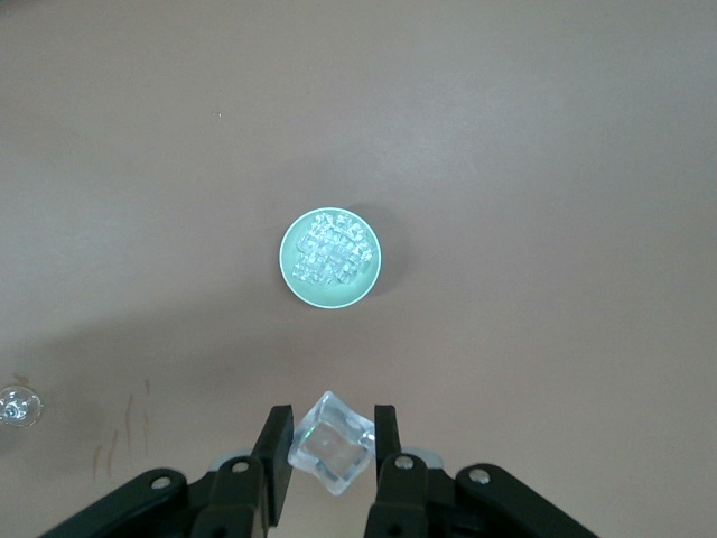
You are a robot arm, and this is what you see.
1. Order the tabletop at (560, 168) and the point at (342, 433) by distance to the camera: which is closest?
point at (342, 433)
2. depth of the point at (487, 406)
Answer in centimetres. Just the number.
65.6
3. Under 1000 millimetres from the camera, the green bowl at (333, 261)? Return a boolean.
True
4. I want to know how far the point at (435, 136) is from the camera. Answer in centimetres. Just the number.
59.1
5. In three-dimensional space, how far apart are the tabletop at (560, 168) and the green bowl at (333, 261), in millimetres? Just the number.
339
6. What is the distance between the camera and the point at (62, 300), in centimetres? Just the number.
64.3
